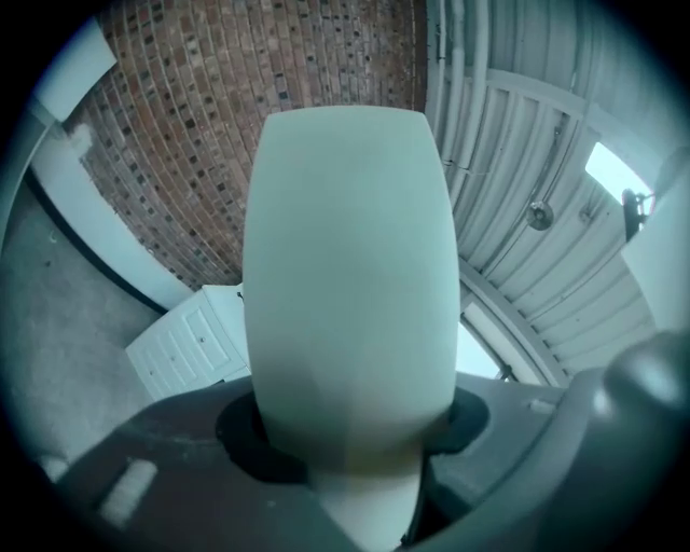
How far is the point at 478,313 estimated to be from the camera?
153.5cm

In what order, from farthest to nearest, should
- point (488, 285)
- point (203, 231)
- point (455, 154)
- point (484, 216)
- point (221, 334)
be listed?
point (488, 285), point (484, 216), point (455, 154), point (203, 231), point (221, 334)

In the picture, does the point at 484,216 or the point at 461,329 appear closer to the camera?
the point at 484,216

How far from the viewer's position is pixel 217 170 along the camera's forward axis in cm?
59.8

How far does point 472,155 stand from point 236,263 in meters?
2.14

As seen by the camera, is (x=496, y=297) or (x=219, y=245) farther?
(x=496, y=297)

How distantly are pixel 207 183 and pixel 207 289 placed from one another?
1.795 feet

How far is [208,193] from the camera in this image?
645mm

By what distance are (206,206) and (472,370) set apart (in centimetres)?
274.7

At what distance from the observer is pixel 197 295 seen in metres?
0.54

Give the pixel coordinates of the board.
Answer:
[345,271]

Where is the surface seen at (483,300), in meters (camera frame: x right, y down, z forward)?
(1.517, 0.246, 1.506)

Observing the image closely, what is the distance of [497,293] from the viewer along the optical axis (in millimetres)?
1441

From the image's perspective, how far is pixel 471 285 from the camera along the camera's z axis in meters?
1.59

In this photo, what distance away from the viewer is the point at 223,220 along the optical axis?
31.05 inches

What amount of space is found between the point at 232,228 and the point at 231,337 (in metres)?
0.66

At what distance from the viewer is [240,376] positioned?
560mm

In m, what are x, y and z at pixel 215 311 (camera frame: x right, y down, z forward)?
(-0.558, 0.138, 0.566)
